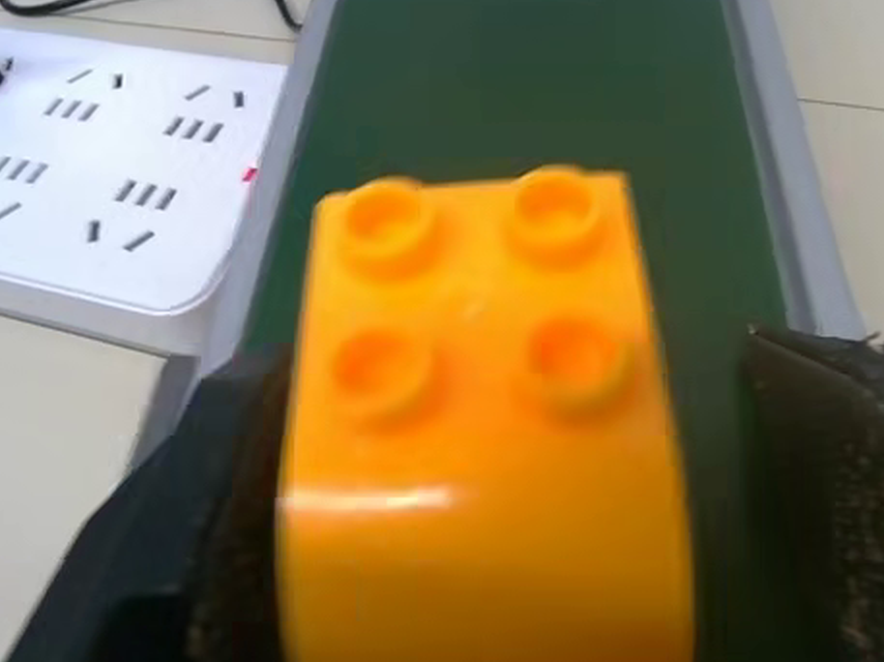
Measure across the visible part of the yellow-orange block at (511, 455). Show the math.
Actual span ~ 3.6 cm
Edges: (283, 463), (679, 450)
Span in the image = sqrt((679 - 283)**2 + (463 - 450)**2) = 396 px
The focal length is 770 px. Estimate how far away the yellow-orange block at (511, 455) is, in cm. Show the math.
Depth = focal length * actual span / span in the image = 770 * 3.6 / 396 = 7.0 cm
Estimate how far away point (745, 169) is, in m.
0.132
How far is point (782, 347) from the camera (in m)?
0.094
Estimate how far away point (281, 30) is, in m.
0.289
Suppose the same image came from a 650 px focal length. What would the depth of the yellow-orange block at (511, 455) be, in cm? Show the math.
Depth = focal length * actual span / span in the image = 650 * 3.6 / 396 = 5.9 cm
